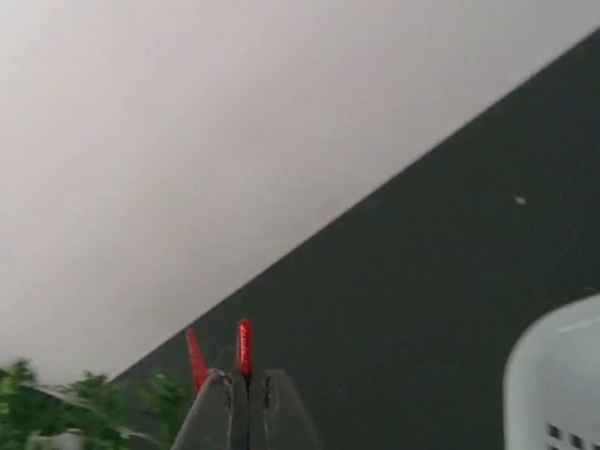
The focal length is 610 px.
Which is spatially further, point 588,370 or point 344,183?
point 344,183

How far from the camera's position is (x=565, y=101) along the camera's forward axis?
54.8 cm

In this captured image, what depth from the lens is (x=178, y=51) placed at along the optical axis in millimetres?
595

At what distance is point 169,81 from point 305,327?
0.296m

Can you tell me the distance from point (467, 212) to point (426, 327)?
11.3 cm

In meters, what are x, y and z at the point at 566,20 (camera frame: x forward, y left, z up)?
(0.580, -0.246, 0.190)

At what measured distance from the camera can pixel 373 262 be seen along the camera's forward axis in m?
0.626

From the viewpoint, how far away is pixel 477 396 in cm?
45.2

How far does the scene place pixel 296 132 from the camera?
659 mm

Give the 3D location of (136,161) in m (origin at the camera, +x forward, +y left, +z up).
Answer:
(0.687, 0.190, 0.074)

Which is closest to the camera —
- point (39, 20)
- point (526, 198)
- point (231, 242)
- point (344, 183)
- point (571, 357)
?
point (571, 357)

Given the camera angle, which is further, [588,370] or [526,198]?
[526,198]

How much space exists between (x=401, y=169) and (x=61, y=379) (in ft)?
2.214

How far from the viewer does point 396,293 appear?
577 millimetres

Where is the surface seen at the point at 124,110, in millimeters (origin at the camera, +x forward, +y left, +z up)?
(640, 191, 125)

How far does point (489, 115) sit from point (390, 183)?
0.126 meters

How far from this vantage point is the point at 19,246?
78.2 cm

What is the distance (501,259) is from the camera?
1.657ft

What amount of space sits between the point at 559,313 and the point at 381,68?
0.360 m

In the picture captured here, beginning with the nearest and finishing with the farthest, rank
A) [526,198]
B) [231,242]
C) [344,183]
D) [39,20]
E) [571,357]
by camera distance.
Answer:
1. [571,357]
2. [526,198]
3. [39,20]
4. [344,183]
5. [231,242]

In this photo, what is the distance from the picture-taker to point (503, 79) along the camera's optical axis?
61.9cm

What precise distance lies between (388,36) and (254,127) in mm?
170

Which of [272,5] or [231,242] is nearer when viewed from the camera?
[272,5]
